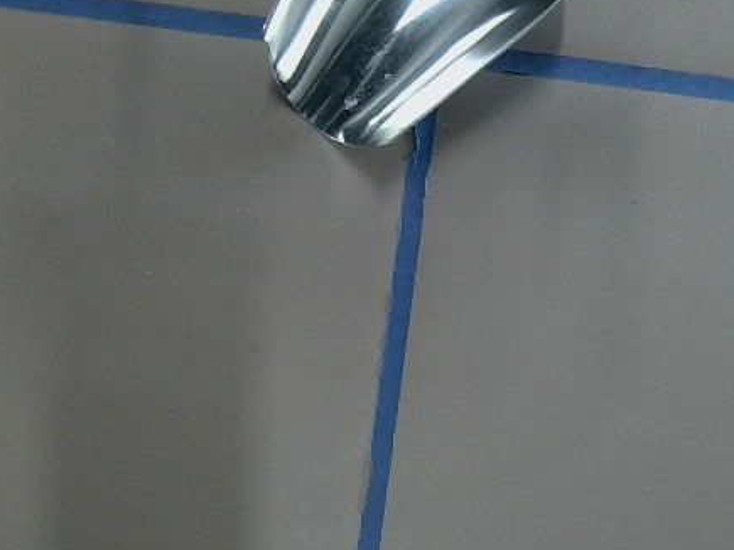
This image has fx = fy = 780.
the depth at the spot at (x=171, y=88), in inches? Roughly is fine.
13

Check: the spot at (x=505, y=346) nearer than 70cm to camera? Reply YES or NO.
YES

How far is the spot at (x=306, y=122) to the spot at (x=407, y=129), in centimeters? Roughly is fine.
5

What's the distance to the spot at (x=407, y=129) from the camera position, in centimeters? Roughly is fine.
33

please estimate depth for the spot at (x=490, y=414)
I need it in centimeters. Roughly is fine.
35

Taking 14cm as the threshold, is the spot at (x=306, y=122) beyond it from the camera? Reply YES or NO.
YES

